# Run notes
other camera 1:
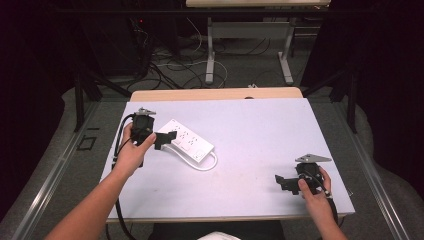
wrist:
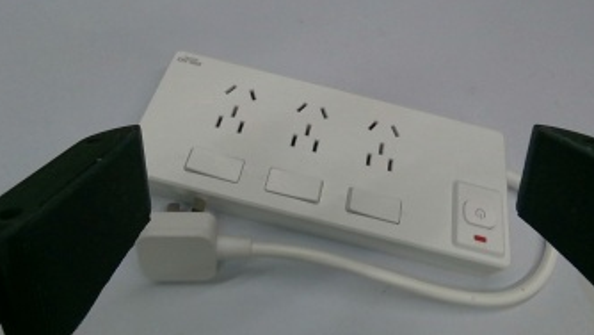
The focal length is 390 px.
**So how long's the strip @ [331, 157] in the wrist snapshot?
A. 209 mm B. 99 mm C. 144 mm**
A. 209 mm

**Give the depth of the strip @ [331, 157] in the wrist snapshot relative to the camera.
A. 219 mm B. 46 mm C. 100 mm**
A. 219 mm

